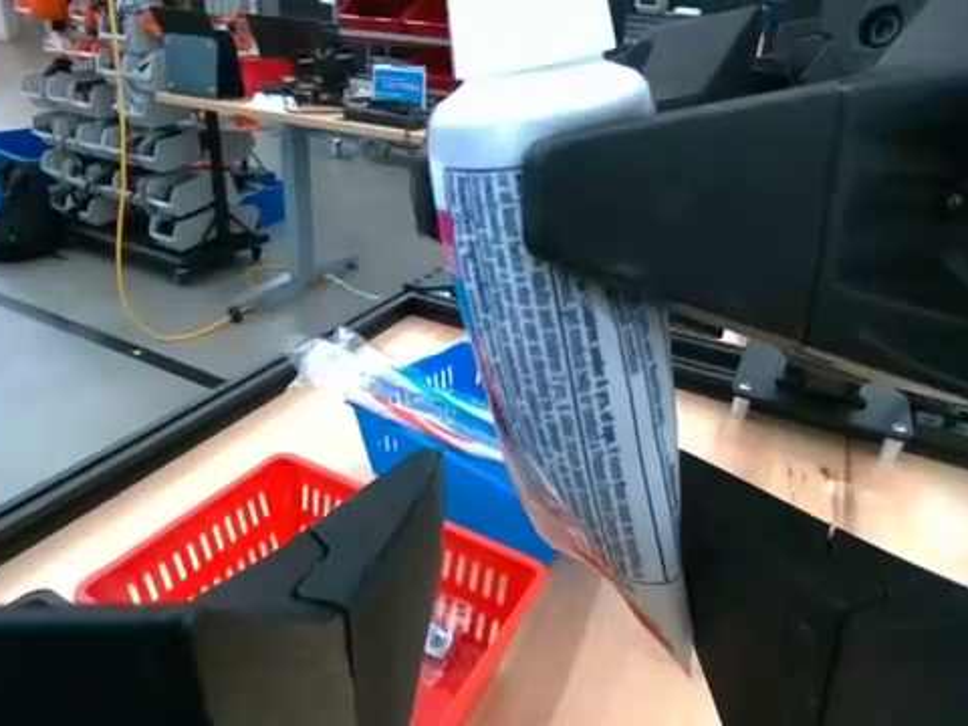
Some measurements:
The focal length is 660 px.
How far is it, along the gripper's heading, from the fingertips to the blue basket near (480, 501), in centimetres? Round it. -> 20 cm.
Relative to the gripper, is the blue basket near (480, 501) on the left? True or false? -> true
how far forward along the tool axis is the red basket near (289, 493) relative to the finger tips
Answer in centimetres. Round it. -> 19 cm or so.
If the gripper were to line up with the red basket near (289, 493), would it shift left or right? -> Left for the red basket near (289, 493).
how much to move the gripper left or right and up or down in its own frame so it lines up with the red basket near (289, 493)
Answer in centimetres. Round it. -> It's 11 cm to the left and 12 cm down in the gripper's frame.
